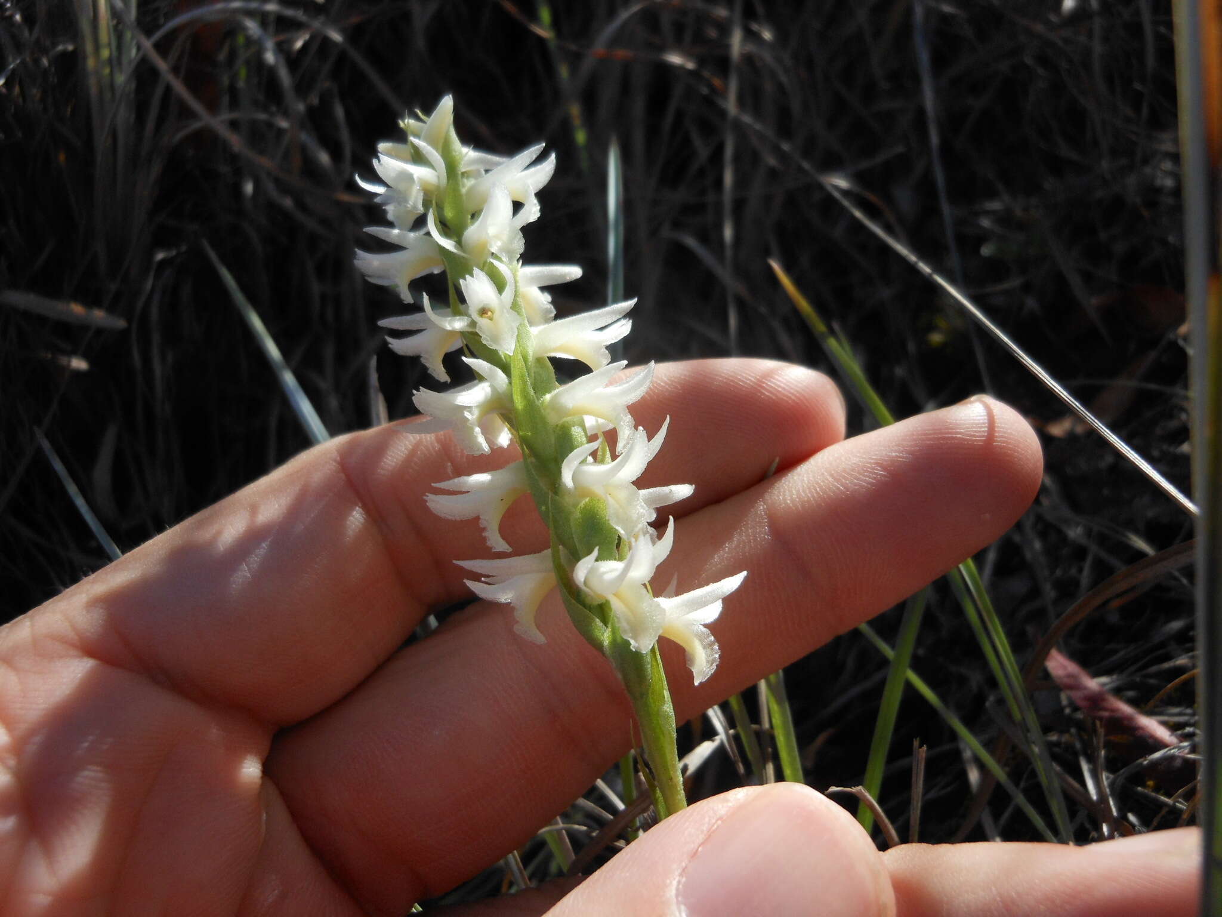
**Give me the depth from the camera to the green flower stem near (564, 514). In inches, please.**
6.2 in

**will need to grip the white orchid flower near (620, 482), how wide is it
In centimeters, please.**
1.5 cm

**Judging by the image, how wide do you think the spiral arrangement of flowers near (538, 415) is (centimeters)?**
2.9 cm

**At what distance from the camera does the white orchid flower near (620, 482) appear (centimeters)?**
15.8 cm

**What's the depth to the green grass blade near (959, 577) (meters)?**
0.202 m

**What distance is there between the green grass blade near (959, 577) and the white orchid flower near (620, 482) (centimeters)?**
6.8 cm

